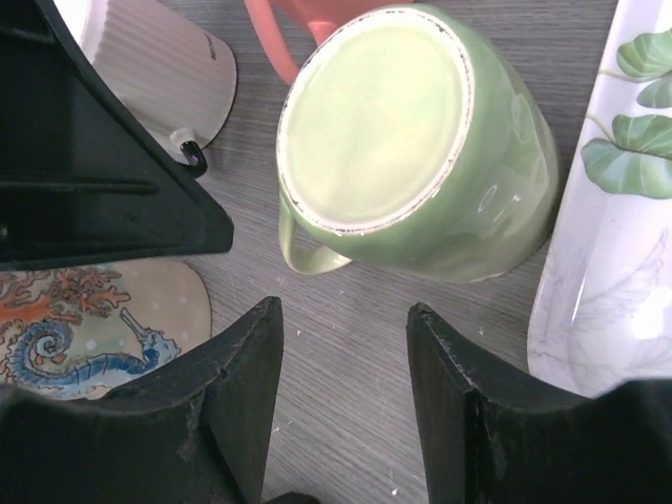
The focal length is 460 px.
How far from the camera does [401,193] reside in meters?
0.131

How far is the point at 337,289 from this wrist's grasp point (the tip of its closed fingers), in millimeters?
97

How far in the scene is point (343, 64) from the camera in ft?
0.487

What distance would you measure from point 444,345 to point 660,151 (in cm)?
12.6

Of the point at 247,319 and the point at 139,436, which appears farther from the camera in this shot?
the point at 247,319

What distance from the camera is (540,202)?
16.2cm

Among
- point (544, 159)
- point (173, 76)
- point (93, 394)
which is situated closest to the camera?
point (544, 159)

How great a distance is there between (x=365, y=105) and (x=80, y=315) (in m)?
0.192

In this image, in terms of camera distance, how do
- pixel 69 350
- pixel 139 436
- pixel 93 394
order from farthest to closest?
pixel 93 394
pixel 69 350
pixel 139 436

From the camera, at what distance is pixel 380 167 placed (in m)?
0.137

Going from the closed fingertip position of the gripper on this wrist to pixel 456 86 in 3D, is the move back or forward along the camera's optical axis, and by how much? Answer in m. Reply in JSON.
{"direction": "back", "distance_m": 0.025}

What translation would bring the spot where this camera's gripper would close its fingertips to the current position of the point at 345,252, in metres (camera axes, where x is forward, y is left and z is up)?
(-0.003, -0.001, 0.020)

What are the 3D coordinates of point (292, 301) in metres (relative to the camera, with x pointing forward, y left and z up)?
(0.264, 0.025, -0.029)

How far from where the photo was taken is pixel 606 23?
182 mm

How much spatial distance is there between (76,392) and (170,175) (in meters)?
0.167

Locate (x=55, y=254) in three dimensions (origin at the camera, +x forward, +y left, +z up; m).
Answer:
(0.137, 0.083, -0.001)

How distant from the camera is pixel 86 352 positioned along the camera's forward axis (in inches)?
9.58

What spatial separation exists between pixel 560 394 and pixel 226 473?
0.061 m

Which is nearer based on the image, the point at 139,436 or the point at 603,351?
the point at 139,436

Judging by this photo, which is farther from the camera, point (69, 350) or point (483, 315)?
point (69, 350)

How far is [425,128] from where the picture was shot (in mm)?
129

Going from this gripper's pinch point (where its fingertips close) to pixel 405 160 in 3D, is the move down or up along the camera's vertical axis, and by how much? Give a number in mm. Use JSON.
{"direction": "up", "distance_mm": 47}

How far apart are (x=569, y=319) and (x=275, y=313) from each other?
0.115 metres

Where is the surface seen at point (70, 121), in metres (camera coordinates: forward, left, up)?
(0.134, 0.077, 0.038)

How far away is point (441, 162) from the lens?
0.413 feet

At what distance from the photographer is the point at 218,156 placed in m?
0.321

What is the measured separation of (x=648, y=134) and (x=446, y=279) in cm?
9.2
